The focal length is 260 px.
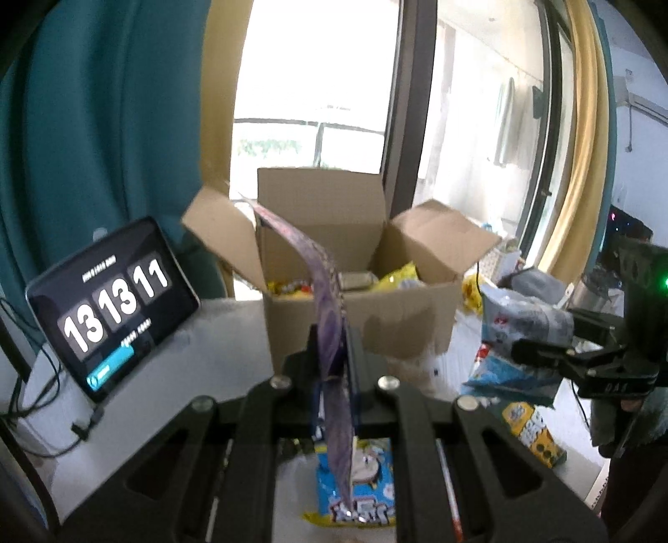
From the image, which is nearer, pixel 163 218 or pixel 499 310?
pixel 499 310

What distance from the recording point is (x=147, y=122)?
0.211 metres

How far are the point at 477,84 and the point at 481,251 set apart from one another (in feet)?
6.306

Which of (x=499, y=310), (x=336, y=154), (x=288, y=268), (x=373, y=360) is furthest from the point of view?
(x=336, y=154)

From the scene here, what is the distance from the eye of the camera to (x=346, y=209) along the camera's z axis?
1.625ft

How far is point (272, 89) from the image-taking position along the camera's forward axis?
1430 mm

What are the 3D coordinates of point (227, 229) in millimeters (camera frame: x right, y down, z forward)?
(-128, -50, 296)

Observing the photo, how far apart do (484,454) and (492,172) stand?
6.920 feet

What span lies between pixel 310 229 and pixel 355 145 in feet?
5.771

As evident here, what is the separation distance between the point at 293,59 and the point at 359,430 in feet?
6.658

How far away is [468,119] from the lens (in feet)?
5.192

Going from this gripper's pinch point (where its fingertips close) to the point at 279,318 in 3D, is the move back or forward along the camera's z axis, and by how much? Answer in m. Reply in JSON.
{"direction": "forward", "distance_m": 0.126}

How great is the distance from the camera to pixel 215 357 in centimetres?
32.7

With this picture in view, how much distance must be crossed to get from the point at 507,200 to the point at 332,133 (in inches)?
57.07

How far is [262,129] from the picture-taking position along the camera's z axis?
1540 millimetres

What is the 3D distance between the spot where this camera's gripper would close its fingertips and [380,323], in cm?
17.7

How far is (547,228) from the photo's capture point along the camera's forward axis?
0.818 meters

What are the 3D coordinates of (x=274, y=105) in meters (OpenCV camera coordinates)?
(-0.406, -1.163, 1.499)

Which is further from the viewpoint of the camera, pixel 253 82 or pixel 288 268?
pixel 253 82

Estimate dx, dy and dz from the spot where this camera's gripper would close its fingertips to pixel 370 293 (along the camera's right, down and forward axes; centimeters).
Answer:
(4.4, -1.0, 15.6)

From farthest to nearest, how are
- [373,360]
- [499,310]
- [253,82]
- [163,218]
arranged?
1. [253,82]
2. [163,218]
3. [499,310]
4. [373,360]

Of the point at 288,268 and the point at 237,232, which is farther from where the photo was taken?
the point at 288,268

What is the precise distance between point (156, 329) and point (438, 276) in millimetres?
448

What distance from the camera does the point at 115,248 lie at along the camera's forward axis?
26.5cm

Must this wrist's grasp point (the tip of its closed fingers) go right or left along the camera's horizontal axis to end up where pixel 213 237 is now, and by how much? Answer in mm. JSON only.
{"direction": "left", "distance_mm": 120}

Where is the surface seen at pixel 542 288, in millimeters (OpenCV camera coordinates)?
(539, 45, 494)

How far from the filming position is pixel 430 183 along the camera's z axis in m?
2.196
